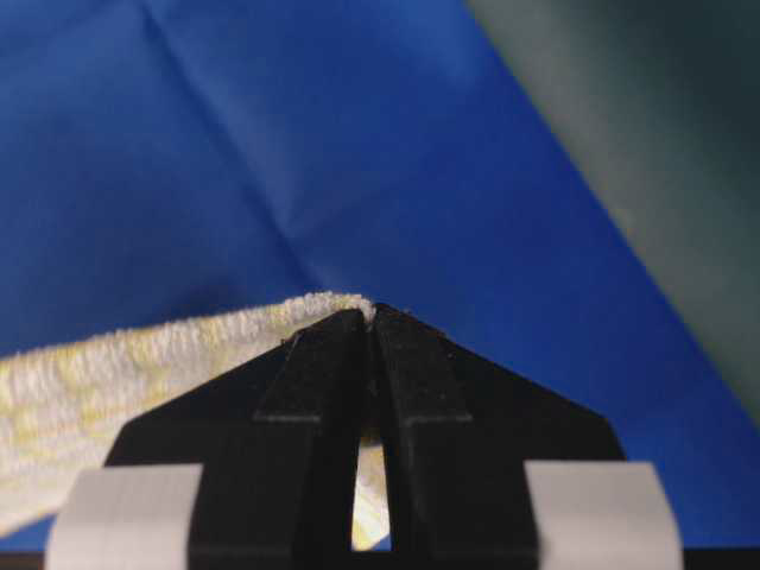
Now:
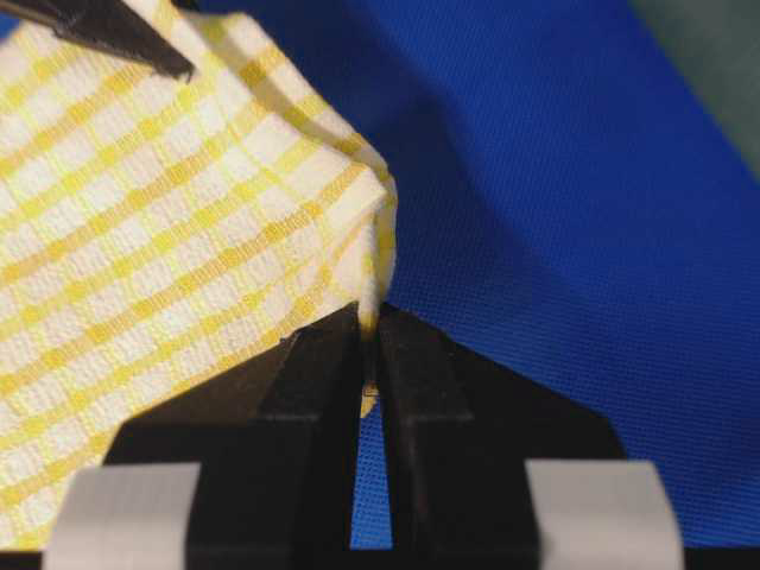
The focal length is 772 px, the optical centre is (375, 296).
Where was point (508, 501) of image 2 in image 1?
on the gripper
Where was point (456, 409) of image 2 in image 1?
on the gripper
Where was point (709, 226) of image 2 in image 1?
[575, 258]
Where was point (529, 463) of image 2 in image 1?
on the gripper
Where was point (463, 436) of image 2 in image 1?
on the gripper
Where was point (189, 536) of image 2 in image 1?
on the gripper
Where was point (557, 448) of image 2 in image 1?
on the gripper
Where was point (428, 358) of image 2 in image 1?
on the gripper
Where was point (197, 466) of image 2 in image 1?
on the gripper
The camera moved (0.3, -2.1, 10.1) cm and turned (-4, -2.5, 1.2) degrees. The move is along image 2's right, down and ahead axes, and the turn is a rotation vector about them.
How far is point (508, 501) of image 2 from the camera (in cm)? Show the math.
In image 1: it moves with the camera, so can't triangulate
Depth by eye ≈ 7.7 cm
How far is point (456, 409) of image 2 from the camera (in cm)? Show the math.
In image 1: it moves with the camera, so can't triangulate
Depth by eye ≈ 9.2 cm
